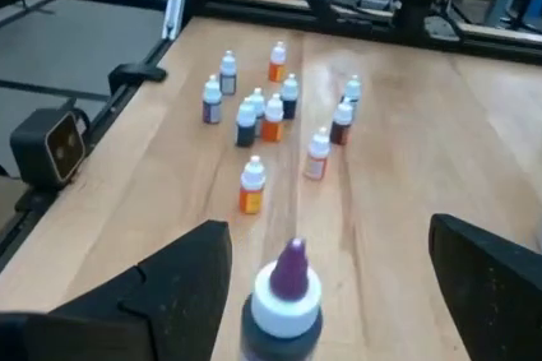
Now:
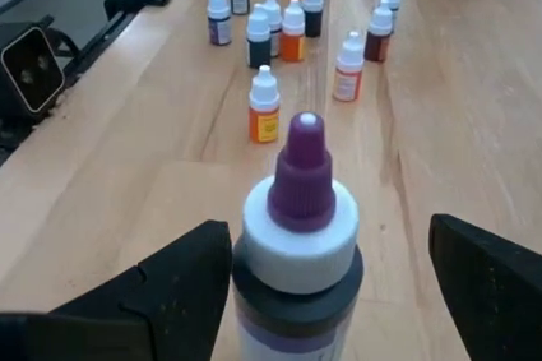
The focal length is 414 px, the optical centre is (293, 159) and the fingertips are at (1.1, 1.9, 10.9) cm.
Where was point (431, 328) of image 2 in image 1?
out of view
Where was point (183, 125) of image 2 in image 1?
[184, 195]
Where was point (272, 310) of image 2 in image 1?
[264, 346]
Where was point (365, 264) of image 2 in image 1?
[325, 318]
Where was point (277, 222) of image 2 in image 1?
[273, 294]
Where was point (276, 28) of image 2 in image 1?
[260, 115]
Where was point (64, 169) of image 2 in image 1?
[88, 231]
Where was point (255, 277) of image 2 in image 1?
[256, 324]
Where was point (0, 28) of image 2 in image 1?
[41, 114]
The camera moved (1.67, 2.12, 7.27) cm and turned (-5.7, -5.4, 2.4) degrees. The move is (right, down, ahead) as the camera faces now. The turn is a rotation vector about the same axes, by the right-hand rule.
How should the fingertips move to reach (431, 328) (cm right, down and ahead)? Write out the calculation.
In image 1: out of view, so can't triangulate
Depth ≈ 17.7 cm
Right of the camera = (x − centre x) × depth ÷ focal length = (431 − 293) × 17.7 ÷ 414 = 5.9 cm
Down from the camera = (y − centre y) × depth ÷ focal length = (328 − 159) × 17.7 ÷ 414 = 7.2 cm
From the fingertips = (right, down, depth) − fingertips = (5.9, 7.2, 17.7) − (1.1, 1.9, 10.9) = (4.8, 5.3, 6.8) cm
Between the fingers? no
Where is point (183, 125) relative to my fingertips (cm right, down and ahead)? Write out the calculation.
In image 1: (184, 195)
Lens distortion: small
Without the rotation = (184, 195) rotated by (5.7, 5.4, -2.4) degrees = (226, 157)
Disparity in x = 226 − 183 = 43 px
Pixels from centre = 226 − 293 = -67 px
Depth = (focal length × move right − pixels from centre × move ahead) ÷ disparity = (414 × 1.67 − (-67) × 7.27) ÷ 43 = (691.38 − (-487.09)) ÷ 43 = 1178.47 ÷ 43 = 27.4 cm
Right of the camera = (x − centre x) × depth ÷ focal length = (183 − 293) × 27.4 ÷ 414 = -7.3 cm
Down from the camera = (y − centre y) × depth ÷ focal length = (125 − 159) × 27.4 ÷ 414 = -2.3 cm
From the fingertips = (right, down, depth) − fingertips = (-7.3, -2.3, 27.4) − (1.1, 1.9, 10.9) = (-8.4, -4.2, 16.5) cm
Between the fingers? no
